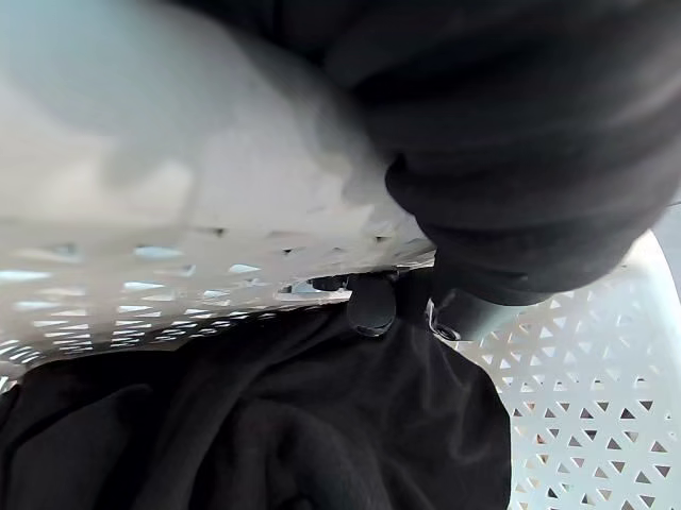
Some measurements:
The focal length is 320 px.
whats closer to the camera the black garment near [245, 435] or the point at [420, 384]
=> The black garment near [245, 435]
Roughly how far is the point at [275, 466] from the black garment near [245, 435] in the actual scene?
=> About 0.014 meters
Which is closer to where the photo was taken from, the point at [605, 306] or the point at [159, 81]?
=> The point at [159, 81]
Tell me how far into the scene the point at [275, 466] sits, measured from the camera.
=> About 0.106 meters
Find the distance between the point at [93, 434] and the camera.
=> About 0.110 meters
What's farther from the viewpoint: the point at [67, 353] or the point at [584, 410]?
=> The point at [584, 410]
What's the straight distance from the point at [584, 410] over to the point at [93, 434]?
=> About 0.215 meters
